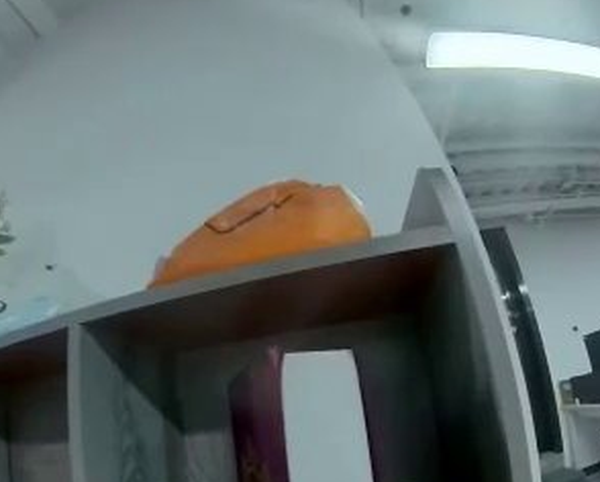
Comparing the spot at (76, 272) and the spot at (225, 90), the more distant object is the spot at (225, 90).
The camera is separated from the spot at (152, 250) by 367 mm.
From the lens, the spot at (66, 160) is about 517 mm away.
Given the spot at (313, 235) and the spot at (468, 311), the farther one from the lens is the spot at (313, 235).
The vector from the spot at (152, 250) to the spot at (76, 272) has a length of 130 mm.
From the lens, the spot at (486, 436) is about 131 mm away.
